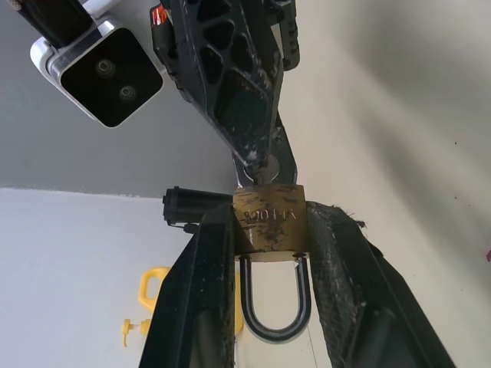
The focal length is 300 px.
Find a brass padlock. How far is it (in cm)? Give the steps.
Pixel: (270, 210)
Endpoints: (240, 224), (307, 221)
Size in pixels = sqrt((307 - 240)^2 + (224 - 221)^2) = 67 px
Actual size ≈ 2.0 cm
Distance = focal length * actual size / size in pixels = 300 * 2.0 / 67 = 9.0 cm
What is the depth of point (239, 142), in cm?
9.1
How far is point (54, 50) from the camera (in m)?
0.13
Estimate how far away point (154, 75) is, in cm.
15.6
